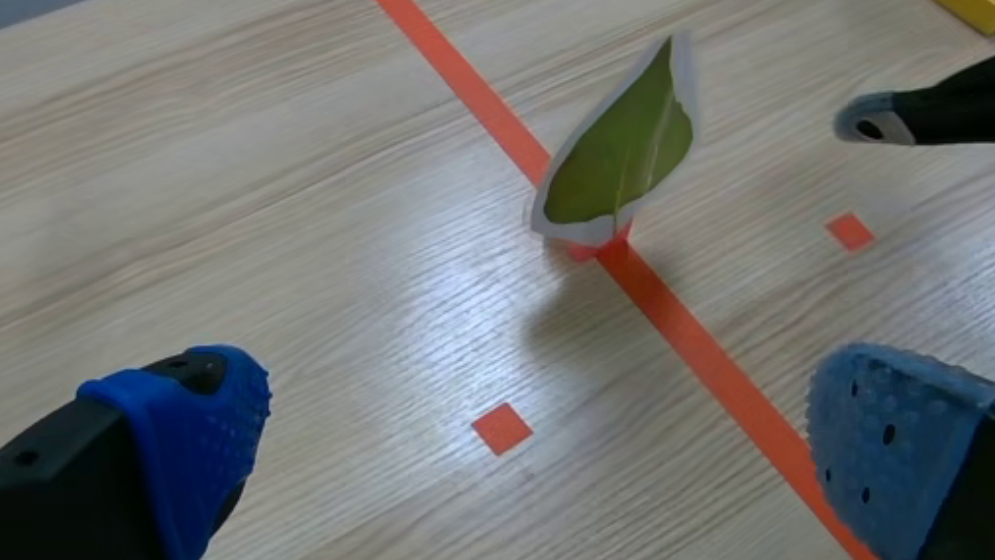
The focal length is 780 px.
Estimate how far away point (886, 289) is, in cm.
37.9
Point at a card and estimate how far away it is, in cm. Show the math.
Pixel: (634, 140)
Opposite edges: (550, 237), (693, 78)
Size in the image = √((693 - 550)² + (237 - 78)²) = 214 px
Physical size ≈ 9.0 cm
Depth = focal length × physical size / size in the image = 780 × 9.0 / 214 = 32.8 cm
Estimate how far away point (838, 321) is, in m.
0.37
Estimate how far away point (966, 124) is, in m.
0.28
